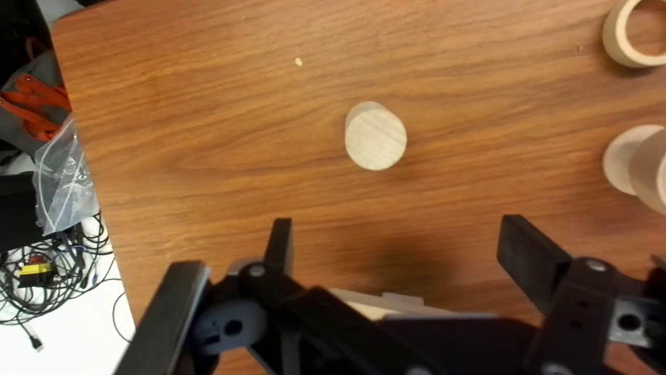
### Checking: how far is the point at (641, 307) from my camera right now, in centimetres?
From the lens, the point at (641, 307) is about 11.1 centimetres away.

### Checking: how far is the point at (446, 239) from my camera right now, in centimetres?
From the lens, the point at (446, 239) is about 25.6 centimetres away.

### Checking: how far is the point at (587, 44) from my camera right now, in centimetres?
From the lens, the point at (587, 44) is about 21.8 centimetres away.

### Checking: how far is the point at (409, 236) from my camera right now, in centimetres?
From the lens, the point at (409, 236) is about 26.1 centimetres away.

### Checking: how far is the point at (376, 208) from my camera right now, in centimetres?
From the lens, the point at (376, 208) is about 26.2 centimetres away.

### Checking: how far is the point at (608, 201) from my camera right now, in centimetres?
From the lens, the point at (608, 201) is about 23.1 centimetres away.

